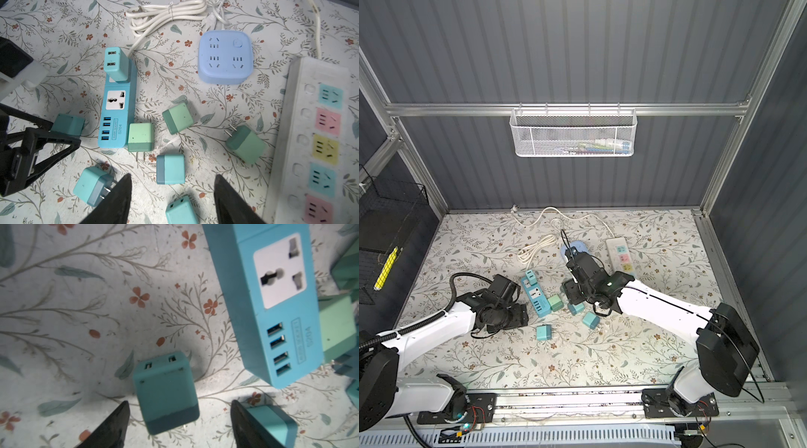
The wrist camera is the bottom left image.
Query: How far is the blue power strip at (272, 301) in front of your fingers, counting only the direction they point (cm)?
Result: 2.1cm
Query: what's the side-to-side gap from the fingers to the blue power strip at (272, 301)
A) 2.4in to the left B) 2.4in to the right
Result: B) 2.4in to the right
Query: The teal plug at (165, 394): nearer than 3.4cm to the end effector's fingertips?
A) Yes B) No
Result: A) Yes
